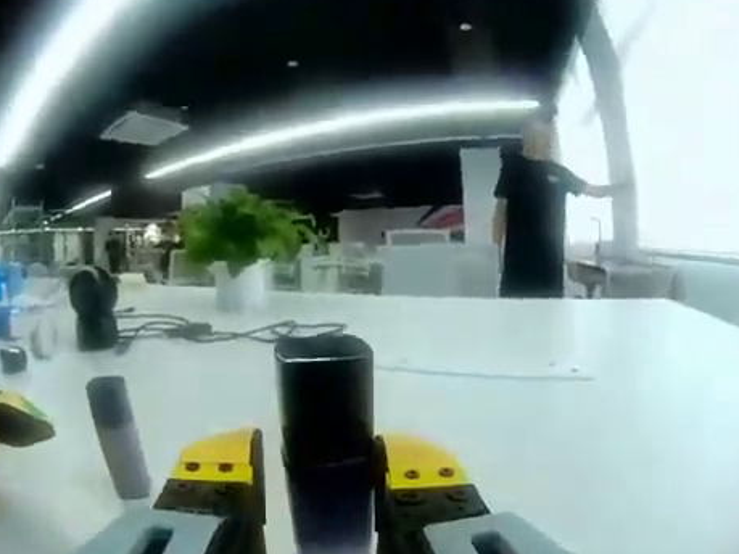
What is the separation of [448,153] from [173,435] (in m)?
5.412

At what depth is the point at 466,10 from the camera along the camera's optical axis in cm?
194.9

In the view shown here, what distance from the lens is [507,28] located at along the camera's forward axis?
6.981ft

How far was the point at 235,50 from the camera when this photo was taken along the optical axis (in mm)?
2230

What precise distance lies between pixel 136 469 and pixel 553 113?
486.6cm

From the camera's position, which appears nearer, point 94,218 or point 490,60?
point 490,60

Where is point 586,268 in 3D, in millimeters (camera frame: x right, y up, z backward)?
(1276, 46, -1702)

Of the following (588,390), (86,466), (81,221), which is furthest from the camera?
(81,221)

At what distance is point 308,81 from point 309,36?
0.709 m

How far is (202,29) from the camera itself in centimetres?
185.4

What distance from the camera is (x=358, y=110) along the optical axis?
3.547 meters

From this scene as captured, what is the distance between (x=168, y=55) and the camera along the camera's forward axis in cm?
203.2

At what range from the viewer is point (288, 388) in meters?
0.089

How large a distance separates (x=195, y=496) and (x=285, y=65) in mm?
3272

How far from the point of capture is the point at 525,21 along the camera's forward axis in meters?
2.004

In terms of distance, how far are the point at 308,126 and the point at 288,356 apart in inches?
159.42

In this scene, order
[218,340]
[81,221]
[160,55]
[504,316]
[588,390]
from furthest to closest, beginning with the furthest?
[81,221] → [160,55] → [504,316] → [218,340] → [588,390]

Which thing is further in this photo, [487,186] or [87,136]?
[487,186]

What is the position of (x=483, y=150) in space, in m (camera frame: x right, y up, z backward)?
(1.782, 1.904, -4.762)

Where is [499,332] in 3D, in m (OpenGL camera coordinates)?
(0.233, -0.098, -0.571)

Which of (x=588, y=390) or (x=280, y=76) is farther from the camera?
(x=280, y=76)

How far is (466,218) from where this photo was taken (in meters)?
4.874

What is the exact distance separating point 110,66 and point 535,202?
3.390 metres
